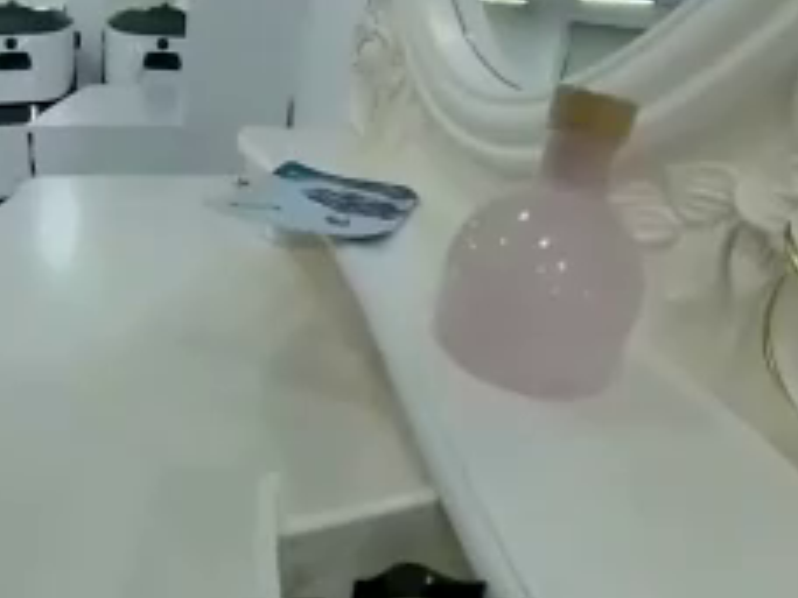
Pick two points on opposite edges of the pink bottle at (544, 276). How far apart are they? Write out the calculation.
Real span ≈ 10.5 cm
Edge pixels: (512, 388), (596, 95)
Apparent span = sqrt((596 - 512)^2 + (388 - 95)^2) = 305 px
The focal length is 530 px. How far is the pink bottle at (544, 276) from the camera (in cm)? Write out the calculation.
Distance = focal length * real span / apparent span = 530 * 10.5 / 305 = 18.2 cm
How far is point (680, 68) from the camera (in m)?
0.19
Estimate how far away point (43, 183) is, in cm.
60.9
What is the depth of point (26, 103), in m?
1.86
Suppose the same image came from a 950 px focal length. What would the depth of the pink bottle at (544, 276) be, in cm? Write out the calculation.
Distance = focal length * real span / apparent span = 950 * 10.5 / 305 = 32.7 cm
